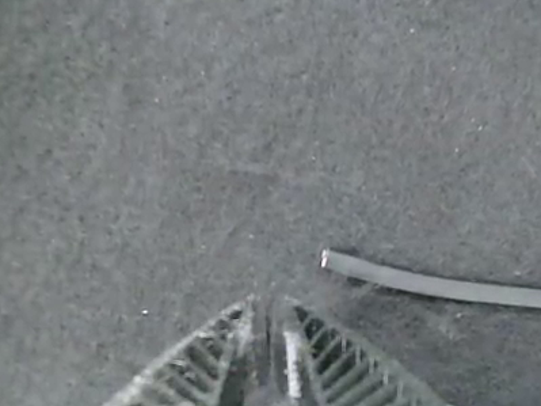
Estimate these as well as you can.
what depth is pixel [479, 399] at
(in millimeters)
146 mm

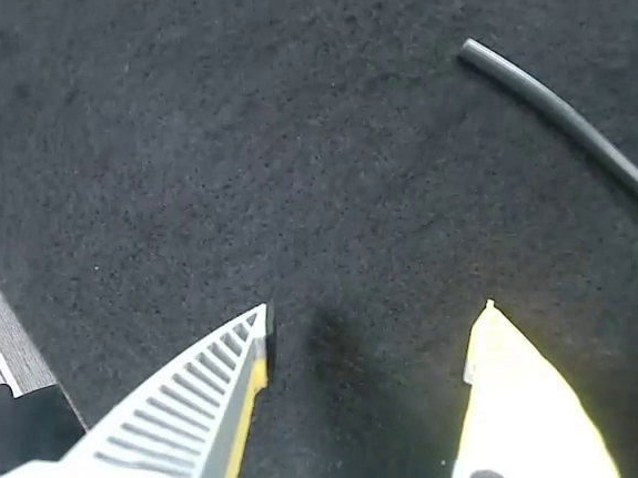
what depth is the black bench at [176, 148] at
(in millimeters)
149 mm

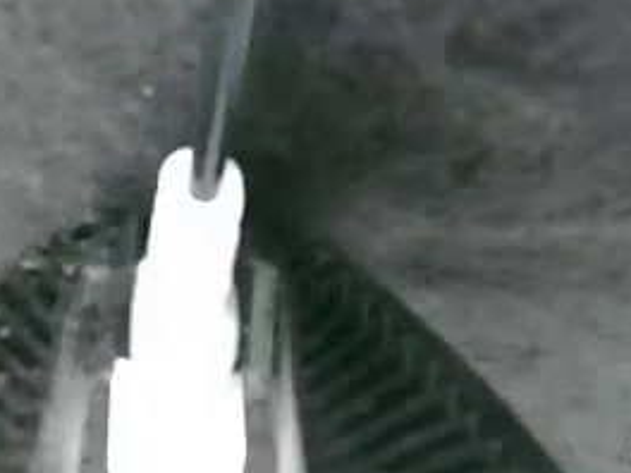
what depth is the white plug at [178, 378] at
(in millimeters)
119 mm

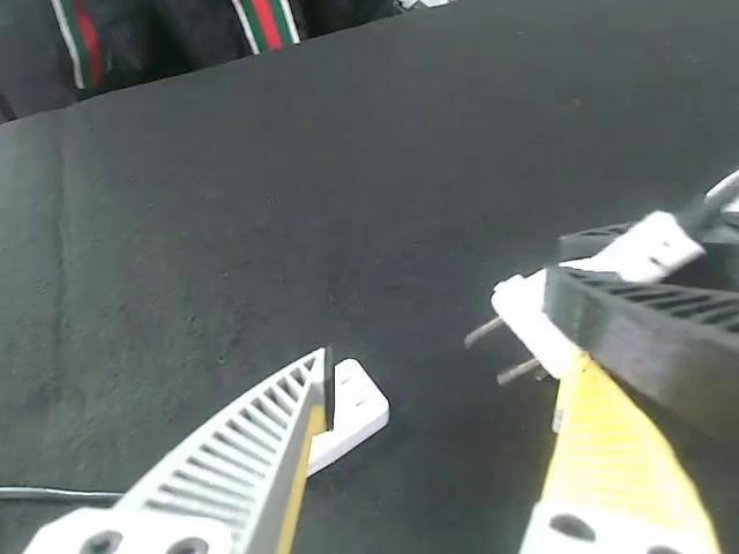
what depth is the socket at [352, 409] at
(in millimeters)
230 mm

